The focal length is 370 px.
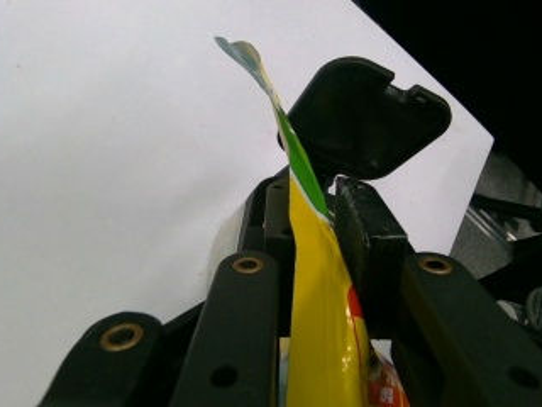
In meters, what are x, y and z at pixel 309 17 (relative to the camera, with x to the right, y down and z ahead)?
(0.041, -0.199, 0.392)

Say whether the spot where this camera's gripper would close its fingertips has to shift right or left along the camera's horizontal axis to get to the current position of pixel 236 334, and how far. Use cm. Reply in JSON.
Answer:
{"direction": "left", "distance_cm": 1.8}

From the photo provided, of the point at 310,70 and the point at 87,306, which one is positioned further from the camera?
the point at 310,70

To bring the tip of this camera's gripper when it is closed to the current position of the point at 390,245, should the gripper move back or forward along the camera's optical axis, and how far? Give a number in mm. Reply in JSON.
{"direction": "back", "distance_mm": 33}

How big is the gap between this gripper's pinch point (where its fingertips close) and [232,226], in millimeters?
175

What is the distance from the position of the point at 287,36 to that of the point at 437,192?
0.737ft

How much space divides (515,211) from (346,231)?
150.0 centimetres

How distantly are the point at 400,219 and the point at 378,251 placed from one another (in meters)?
0.292

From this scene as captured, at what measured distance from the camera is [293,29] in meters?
0.378

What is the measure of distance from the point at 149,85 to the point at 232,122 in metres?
0.072

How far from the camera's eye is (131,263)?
249 millimetres

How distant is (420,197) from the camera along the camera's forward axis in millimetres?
371

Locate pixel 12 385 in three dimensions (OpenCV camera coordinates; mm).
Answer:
(-142, 100, 205)

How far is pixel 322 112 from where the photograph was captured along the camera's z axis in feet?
0.608

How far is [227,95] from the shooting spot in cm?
32.1

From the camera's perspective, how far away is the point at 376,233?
7.9 centimetres

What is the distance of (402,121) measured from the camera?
0.600ft

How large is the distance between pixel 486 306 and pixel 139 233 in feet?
0.765

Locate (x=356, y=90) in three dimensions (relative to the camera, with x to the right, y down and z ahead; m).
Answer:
(0.040, -0.053, 0.172)

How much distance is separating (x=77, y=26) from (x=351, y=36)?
0.275 meters

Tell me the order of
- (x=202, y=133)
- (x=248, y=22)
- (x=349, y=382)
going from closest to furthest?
(x=349, y=382)
(x=202, y=133)
(x=248, y=22)

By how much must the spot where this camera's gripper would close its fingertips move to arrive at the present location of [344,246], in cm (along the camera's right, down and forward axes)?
(0.6, 0.9, -1.9)

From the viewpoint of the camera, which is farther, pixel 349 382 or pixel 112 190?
pixel 112 190

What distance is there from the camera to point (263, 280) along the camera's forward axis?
72mm

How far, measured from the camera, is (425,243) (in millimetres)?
354

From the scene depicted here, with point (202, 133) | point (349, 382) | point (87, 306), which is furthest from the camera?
point (202, 133)

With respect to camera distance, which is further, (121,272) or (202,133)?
(202,133)
